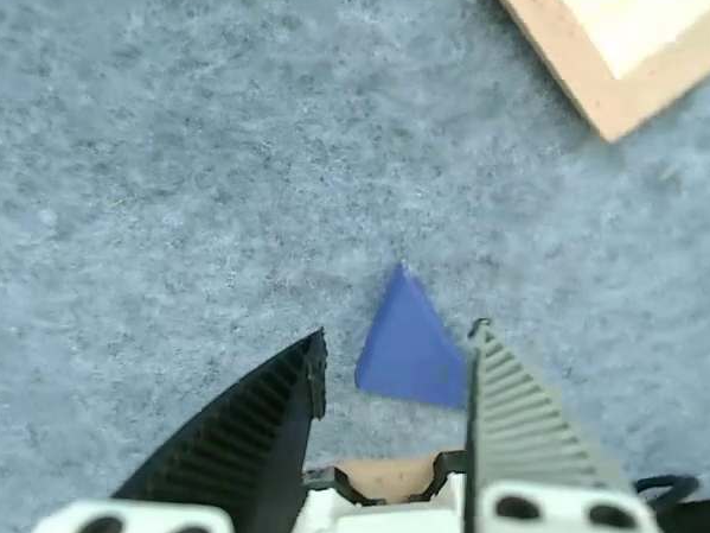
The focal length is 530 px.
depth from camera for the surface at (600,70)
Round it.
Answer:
0.12 m
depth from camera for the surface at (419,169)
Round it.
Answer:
0.14 m
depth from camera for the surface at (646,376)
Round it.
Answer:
0.18 m
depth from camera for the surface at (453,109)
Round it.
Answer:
0.13 m
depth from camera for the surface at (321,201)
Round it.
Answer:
0.15 m
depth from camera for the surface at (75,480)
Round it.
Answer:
0.21 m
